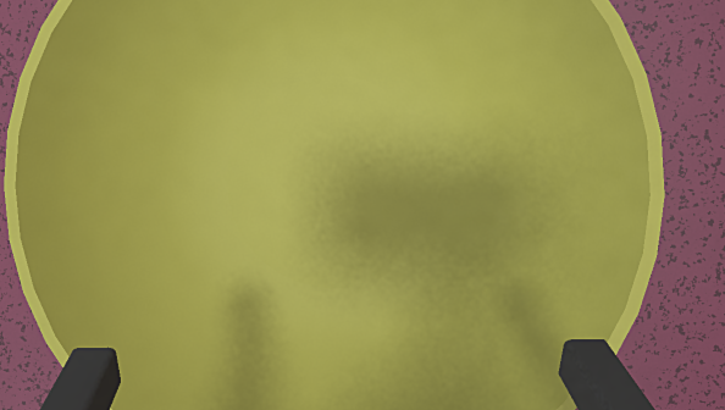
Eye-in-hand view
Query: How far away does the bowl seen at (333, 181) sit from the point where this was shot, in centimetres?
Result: 18.3 centimetres
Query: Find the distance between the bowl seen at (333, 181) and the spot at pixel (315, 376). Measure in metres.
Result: 0.058 metres
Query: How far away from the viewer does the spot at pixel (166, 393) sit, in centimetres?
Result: 16.0 centimetres
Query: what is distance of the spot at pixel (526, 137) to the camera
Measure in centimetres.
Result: 16.7 centimetres
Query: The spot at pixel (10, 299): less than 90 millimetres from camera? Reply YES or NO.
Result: NO
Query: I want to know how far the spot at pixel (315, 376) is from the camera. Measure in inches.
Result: 6.9 inches
